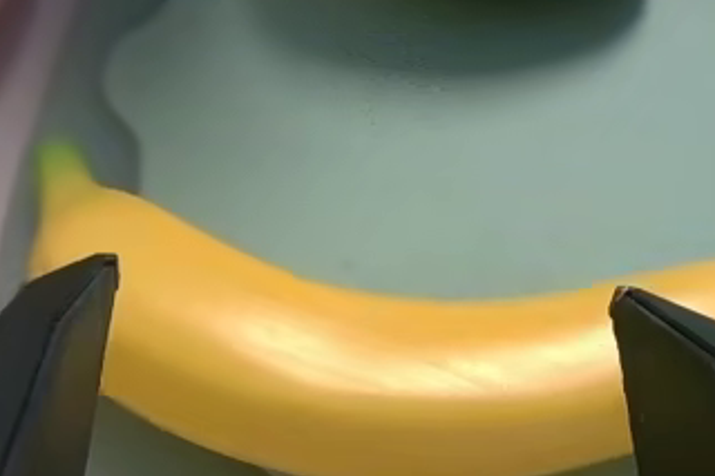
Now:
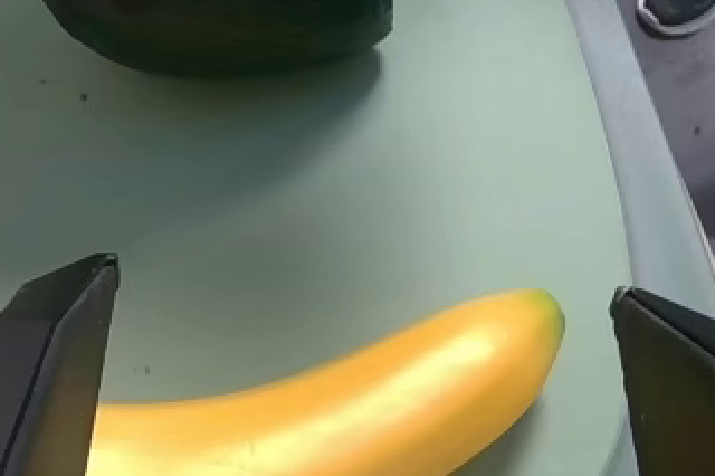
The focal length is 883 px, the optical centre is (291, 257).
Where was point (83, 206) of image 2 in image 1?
[304, 87]
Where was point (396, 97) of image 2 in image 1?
[656, 38]
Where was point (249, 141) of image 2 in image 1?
[488, 54]
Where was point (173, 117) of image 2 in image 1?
[411, 15]
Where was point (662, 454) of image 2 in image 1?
on the gripper
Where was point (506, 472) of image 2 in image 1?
out of view
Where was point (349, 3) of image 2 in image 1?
out of view
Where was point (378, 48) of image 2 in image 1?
out of view
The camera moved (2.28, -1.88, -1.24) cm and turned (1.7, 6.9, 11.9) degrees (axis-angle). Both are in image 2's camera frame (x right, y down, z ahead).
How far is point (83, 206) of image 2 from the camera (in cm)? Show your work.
Match in image 1: (304, 87)
Lens distortion: small
Without the rotation = (304, 87) rotated by (-1.7, -6.9, -11.9) degrees = (165, 125)
Parallax in x = 165 - 83 = 82 px
Pixels from centre = 165 - 291 = -126 px
Depth = (focal length × move right - pixels from centre × move ahead) / parallax = (883 × 2.28 - (-126) × (-1.24)) / 82 = (2013.24 - 156.24) / 82 = 1857 / 82 = 22.6 cm
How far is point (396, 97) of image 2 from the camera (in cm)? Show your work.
Match in image 1: (656, 38)
Lens distortion: small
Without the rotation = (656, 38) rotated by (-1.7, -6.9, -11.9) degrees = (488, 17)
Parallax in x = 488 - 396 = 92 px
Pixels from centre = 488 - 291 = 197 px
Depth = (focal length × move right - pixels from centre × move ahead) / parallax = (883 × 2.28 - 197 × (-1.24)) / 92 = (2013.24 - (-244.28)) / 92 = 2257.52 / 92 = 24.5 cm
